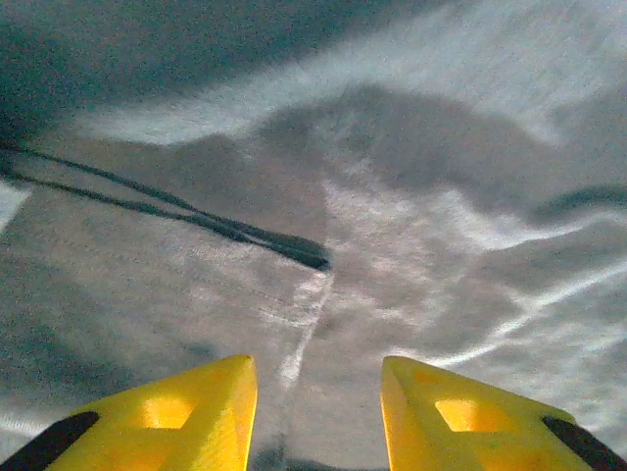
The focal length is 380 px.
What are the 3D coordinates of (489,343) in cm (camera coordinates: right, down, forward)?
(8.1, 5.0, 17.4)

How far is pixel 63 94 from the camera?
4.21 inches

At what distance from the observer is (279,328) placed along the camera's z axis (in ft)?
0.480

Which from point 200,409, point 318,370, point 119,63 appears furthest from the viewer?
point 318,370

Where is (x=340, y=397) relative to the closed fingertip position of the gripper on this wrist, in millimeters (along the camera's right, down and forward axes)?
(10, 36, 71)

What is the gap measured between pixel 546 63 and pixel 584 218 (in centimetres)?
7.0

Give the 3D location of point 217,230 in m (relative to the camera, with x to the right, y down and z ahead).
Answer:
(-0.033, -0.002, 0.129)

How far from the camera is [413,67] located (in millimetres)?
127

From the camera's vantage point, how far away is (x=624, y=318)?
0.193 m

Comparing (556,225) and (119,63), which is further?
(556,225)

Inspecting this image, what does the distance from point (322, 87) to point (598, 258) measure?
0.150 m

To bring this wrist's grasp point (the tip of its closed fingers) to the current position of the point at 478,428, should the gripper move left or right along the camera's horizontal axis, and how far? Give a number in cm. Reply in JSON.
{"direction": "right", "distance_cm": 3.0}

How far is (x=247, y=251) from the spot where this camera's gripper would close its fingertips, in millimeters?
55

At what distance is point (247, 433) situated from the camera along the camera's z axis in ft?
0.281

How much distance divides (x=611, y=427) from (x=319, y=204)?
228 mm

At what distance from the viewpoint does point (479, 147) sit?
14.2 cm

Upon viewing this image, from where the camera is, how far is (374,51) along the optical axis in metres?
0.123

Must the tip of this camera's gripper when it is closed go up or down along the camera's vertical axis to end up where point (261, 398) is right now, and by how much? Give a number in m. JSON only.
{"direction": "down", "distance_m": 0.032}

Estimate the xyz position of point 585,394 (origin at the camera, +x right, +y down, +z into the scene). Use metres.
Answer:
(0.148, 0.087, 0.205)

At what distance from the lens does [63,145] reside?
0.364 ft

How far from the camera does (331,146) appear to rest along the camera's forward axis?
129 millimetres

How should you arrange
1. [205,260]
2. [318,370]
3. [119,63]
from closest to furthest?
[119,63] < [205,260] < [318,370]

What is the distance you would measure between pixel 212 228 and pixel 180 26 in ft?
0.200

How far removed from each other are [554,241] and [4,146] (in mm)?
204

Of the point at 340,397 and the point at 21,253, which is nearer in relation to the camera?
the point at 21,253

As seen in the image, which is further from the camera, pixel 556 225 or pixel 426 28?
pixel 556 225

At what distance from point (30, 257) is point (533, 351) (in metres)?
0.213
